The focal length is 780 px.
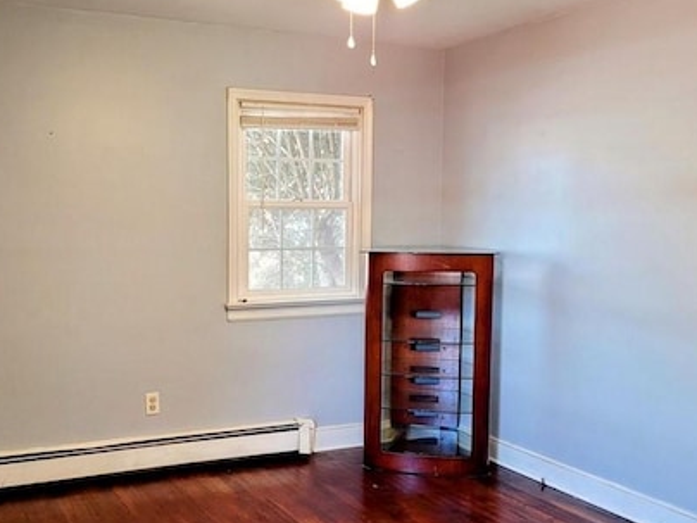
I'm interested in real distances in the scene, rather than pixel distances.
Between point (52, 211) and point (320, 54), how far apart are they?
1.62m

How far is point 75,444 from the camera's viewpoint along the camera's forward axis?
365cm

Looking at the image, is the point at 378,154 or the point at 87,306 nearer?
the point at 87,306

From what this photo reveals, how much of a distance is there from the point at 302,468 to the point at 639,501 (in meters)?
1.59

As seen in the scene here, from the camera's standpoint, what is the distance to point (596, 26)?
3.62 meters

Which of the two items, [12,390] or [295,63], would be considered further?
[295,63]

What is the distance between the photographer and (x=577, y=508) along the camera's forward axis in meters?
3.53

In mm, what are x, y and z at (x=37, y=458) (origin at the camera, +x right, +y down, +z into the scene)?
(-1469, 927, 3540)

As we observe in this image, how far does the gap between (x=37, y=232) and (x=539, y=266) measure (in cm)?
240

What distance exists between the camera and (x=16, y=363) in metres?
3.51

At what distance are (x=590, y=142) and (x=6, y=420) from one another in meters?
2.96

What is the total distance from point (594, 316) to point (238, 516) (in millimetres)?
1815

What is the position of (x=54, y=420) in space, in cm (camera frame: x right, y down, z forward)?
(-141, 76, 360)

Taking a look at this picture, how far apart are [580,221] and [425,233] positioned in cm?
108

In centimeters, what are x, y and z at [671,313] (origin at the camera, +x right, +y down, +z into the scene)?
(129, 21, 327)

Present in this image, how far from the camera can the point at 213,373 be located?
3.99 meters

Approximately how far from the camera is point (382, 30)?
160 inches

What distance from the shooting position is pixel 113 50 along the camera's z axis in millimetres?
3684

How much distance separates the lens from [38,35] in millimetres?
3519

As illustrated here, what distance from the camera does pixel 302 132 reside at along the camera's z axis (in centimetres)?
425
